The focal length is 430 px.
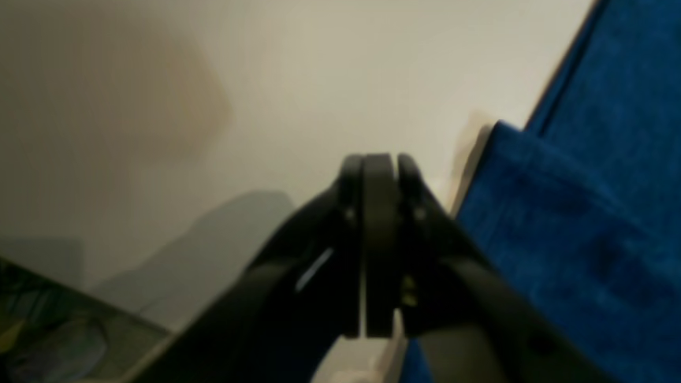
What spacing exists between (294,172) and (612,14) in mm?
148

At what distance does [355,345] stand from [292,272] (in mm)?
96

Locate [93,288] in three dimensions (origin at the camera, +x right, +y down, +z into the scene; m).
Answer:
(-0.090, 0.036, 0.162)

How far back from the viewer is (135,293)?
163mm

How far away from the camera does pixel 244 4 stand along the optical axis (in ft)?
0.558

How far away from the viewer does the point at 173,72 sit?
0.551 ft

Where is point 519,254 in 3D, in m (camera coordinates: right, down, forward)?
(0.071, 0.025, 0.164)

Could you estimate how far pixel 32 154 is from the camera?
0.165 metres

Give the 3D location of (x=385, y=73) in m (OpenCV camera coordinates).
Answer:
(0.018, -0.046, 0.170)

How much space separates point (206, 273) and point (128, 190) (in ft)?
0.137

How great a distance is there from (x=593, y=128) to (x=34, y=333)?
0.993 m

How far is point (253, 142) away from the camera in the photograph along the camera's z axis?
16.7cm

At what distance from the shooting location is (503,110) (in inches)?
6.69

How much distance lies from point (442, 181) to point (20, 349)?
947mm

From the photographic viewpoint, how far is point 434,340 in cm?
8.7

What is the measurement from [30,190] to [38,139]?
0.061 ft

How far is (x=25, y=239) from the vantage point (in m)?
0.163

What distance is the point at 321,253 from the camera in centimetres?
8.5
